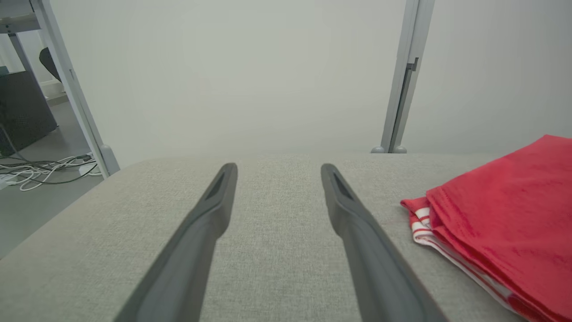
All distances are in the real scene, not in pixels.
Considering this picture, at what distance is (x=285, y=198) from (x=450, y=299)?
0.192 meters

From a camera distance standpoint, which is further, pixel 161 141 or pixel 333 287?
pixel 161 141

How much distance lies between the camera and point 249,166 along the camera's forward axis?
39.0 centimetres

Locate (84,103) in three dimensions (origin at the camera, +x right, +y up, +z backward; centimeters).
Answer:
(-72.5, 18.4, -76.8)

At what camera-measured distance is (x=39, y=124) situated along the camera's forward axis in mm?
1600

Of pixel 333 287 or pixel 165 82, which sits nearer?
pixel 333 287

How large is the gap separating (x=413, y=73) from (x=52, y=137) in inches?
93.95

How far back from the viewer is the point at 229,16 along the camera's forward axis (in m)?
0.581

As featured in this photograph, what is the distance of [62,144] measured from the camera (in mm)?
1494

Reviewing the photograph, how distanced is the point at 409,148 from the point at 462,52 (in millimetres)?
297

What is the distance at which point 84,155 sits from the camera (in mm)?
1226

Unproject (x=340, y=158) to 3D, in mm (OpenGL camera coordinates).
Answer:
(98, -8, -400)

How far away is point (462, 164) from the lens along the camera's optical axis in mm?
348

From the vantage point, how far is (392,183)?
31.7 centimetres

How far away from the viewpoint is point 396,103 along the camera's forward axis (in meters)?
0.656

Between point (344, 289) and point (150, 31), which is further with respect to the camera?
point (150, 31)

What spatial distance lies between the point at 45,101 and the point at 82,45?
5.267ft
